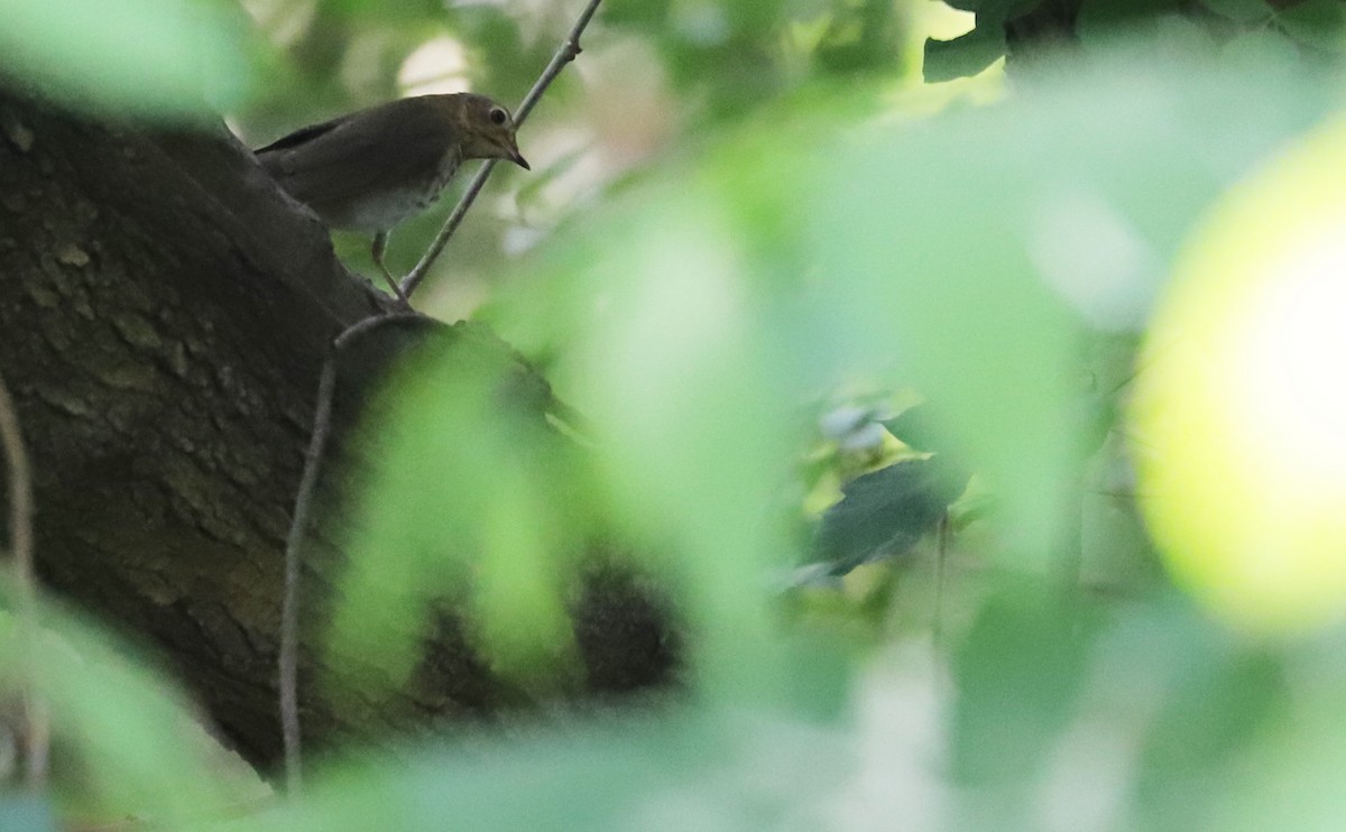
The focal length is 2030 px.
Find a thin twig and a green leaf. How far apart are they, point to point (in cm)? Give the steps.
Thin twig: at (298, 538), depth ≈ 102.0 cm
Green leaf: at (887, 511), depth ≈ 108.0 cm
Offset across the image ≈ 30.2 cm
Depth offset = 108.0 - 102.0 = 6.0 cm
Total distance = √(offset across the image² + depth offset²) = √(30.2² + 6.0²) = 30.8 cm
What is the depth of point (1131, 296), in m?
0.672
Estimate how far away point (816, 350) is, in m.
0.686
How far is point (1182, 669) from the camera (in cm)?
73.4
